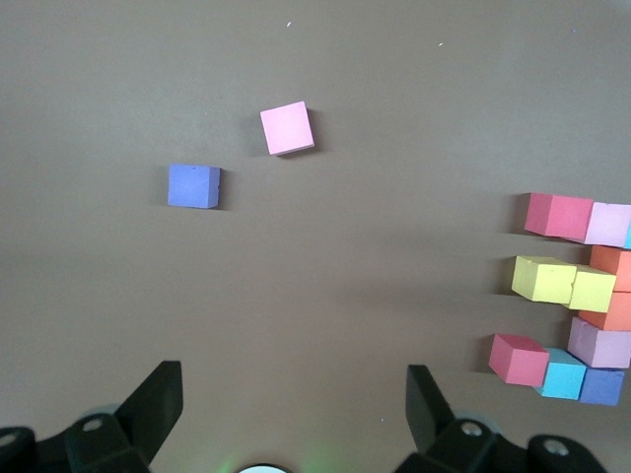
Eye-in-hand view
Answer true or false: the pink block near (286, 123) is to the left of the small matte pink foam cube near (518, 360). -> true
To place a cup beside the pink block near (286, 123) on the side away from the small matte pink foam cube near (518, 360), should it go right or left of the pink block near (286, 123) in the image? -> left
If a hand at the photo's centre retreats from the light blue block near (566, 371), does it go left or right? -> left
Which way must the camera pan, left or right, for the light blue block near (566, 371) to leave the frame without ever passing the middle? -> left
